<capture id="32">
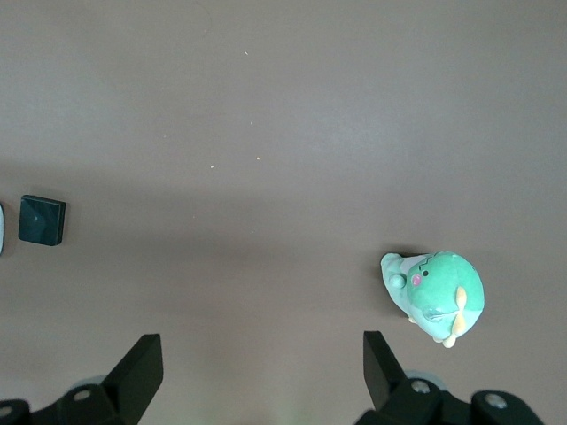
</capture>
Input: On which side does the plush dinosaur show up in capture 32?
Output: right
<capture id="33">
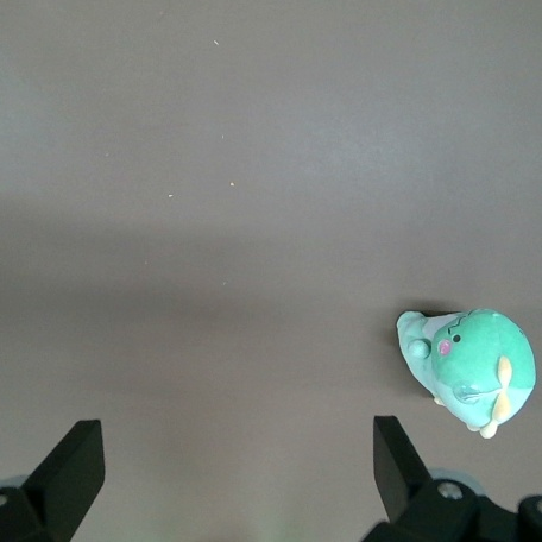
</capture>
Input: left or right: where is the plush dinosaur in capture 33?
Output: right
